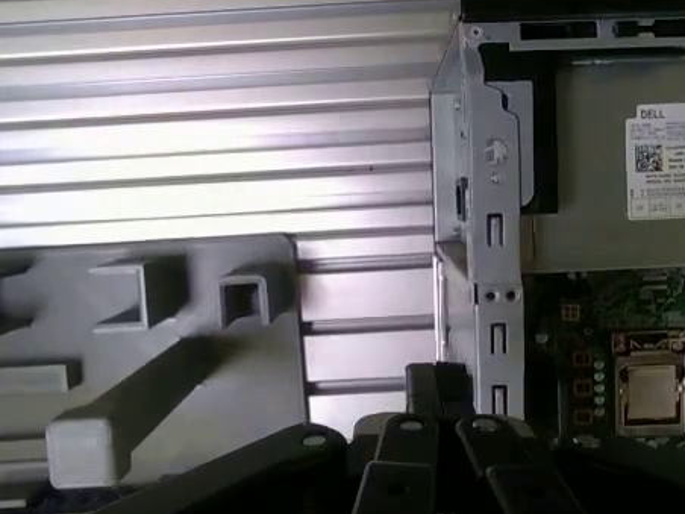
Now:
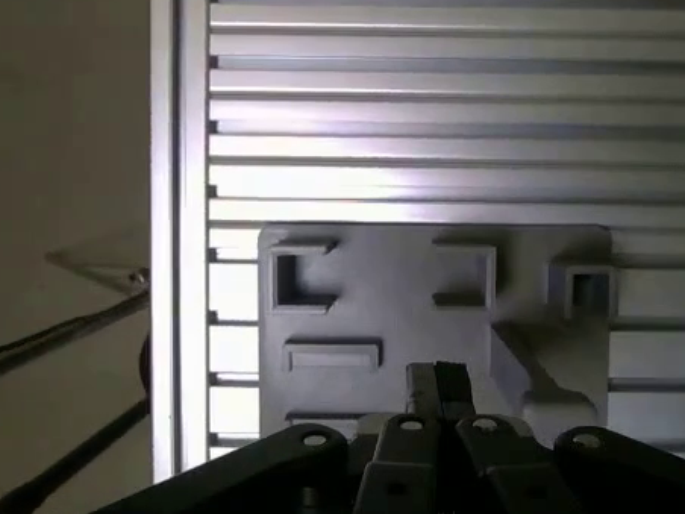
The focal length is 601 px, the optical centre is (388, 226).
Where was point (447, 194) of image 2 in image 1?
[133, 213]
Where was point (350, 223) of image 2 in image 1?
[41, 247]
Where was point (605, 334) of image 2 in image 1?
[294, 340]
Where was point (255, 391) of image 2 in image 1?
out of view
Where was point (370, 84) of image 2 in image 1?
[48, 110]
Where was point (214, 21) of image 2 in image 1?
out of view
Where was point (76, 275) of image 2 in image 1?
out of view
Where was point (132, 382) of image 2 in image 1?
hidden
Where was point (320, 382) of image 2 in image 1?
[22, 405]
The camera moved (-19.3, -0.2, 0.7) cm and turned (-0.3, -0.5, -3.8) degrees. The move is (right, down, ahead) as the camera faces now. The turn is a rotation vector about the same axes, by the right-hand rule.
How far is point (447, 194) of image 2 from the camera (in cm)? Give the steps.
Match in image 1: (133, 213)
Lens distortion: small
With the camera's turn undone = (133, 213) rotated by (0.3, 0.5, 3.8) degrees = (141, 193)
Parallax in x = 141 − 447 = -306 px
Pixels from centre = 141 − 388 = -247 px
Depth = (focal length × move right − pixels from centre × move ahead) / parallax = (601 × (-19.3) − (-247) × 0.7) / (-306) = (-11599.3 − (-172.9)) / (-306) = -11426.4 / (-306) = 37.3 cm
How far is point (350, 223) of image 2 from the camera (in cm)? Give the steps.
Match in image 1: (41, 247)
Lens distortion: small
With the camera's turn undone = (41, 247) rotated by (0.3, 0.5, 3.8) degrees = (47, 221)
Parallax in x = 47 − 350 = -303 px
Pixels from centre = 47 − 388 = -341 px
Depth = (focal length × move right − pixels from centre × move ahead) / parallax = (601 × (-19.3) − (-341) × 0.7) / (-303) = (-11599.3 − (-238.7)) / (-303) = -11360.6 / (-303) = 37.5 cm
